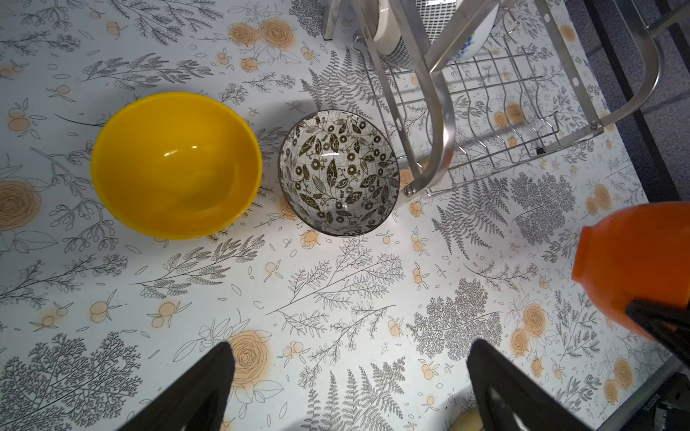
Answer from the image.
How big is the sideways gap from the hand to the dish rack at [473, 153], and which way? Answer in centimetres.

Right: 19 centimetres

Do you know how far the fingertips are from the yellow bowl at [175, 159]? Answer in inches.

9 inches

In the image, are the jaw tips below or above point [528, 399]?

Above

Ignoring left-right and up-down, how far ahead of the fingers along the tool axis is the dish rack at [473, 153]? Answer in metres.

0.30 metres

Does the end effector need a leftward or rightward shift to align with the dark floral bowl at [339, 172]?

Left

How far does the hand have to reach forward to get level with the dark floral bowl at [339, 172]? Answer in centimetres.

20 centimetres

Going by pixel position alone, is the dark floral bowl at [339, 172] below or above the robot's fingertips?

Above

